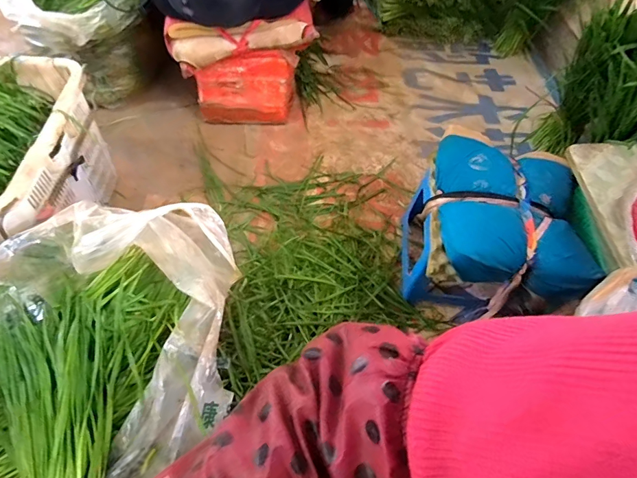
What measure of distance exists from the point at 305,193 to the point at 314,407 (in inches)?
37.73

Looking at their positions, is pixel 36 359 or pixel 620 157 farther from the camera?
pixel 620 157

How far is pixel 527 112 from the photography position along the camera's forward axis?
1287 millimetres

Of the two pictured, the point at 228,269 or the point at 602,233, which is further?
the point at 602,233

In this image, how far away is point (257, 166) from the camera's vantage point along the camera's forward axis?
3.976ft

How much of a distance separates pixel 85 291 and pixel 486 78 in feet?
4.62

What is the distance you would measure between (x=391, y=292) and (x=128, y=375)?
606 millimetres

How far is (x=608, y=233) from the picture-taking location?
78.7 cm

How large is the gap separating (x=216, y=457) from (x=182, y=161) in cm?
110.1

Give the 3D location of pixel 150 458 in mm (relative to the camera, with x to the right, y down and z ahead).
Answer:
(-219, 286, 521)

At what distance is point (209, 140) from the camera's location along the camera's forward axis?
49.30 inches

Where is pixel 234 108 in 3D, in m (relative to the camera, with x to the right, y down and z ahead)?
(-0.264, -0.411, 1.259)

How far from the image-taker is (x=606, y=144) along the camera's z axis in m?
0.89

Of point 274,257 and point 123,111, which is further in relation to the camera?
point 123,111

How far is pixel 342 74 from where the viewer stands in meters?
1.43

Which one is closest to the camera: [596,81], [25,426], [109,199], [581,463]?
[581,463]

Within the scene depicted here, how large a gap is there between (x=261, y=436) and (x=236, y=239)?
860 millimetres

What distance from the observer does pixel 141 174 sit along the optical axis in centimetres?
116.2

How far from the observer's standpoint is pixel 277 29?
1.09 metres

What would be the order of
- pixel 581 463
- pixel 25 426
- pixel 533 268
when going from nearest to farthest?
pixel 581 463 → pixel 25 426 → pixel 533 268

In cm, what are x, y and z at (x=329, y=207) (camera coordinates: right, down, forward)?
(3.0, -9.1, 113.3)

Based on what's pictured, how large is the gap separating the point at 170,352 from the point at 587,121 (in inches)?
44.99

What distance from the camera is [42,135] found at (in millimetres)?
792
